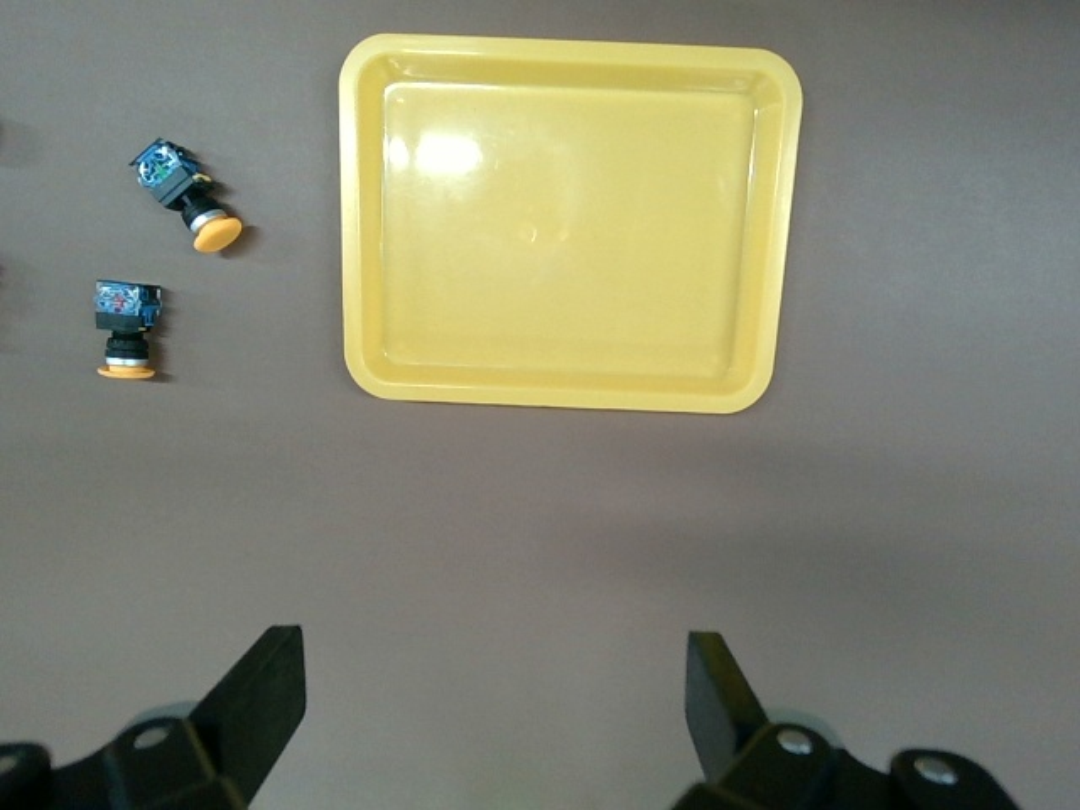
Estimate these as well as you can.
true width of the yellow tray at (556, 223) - 33.5 cm.
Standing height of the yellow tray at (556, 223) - 2.8 cm.
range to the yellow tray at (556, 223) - 51.3 cm.
